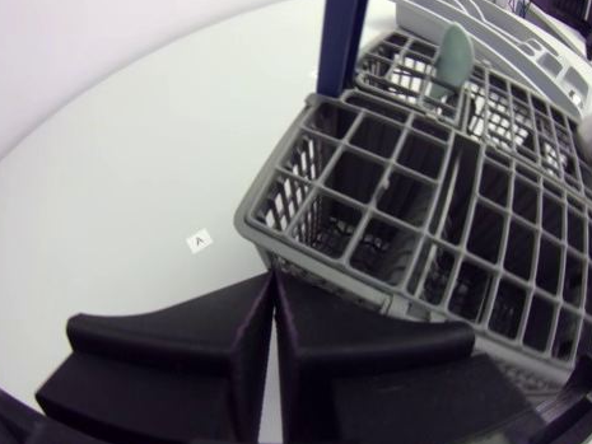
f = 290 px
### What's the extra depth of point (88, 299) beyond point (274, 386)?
2.8 centimetres

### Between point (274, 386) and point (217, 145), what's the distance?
21.2 centimetres

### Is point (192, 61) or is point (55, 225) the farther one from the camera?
point (192, 61)

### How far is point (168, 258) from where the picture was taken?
20.7 centimetres

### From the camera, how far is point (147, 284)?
19.7 centimetres

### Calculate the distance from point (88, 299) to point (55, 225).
10.6 centimetres

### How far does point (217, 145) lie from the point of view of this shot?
26.0 centimetres

